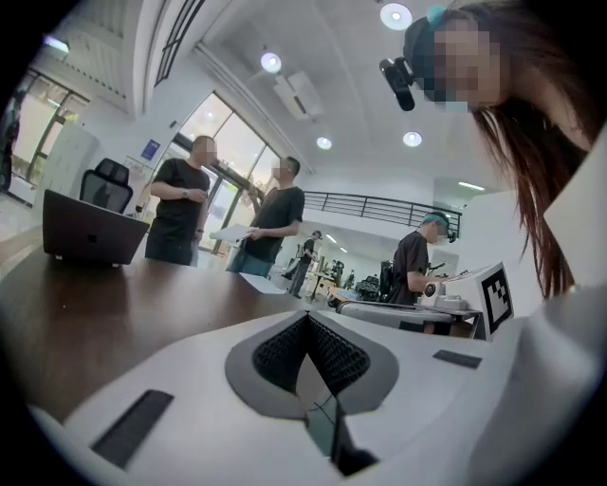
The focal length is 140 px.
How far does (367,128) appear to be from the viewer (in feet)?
12.048

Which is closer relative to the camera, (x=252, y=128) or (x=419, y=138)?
(x=419, y=138)

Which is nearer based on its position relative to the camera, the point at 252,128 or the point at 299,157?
the point at 252,128

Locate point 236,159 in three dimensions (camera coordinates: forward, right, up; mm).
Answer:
(3822, -2110, 2516)

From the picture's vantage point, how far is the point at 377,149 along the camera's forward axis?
424.2 centimetres

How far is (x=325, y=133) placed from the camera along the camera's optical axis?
4427mm

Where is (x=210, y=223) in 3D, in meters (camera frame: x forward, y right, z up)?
(3.756, -2.800, 0.529)

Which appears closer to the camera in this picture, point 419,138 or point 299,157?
point 419,138

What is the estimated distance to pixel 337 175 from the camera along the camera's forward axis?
5223 millimetres

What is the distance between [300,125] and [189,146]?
12.247 feet

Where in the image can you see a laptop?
(90, 229)

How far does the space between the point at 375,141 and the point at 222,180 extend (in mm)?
5093

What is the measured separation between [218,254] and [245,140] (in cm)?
372.0

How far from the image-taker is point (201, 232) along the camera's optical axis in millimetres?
1115

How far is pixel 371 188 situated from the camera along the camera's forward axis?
173.74 inches

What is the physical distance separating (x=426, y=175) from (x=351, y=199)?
2.693 m

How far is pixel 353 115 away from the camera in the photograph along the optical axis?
11.143 ft

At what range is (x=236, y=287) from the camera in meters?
0.672
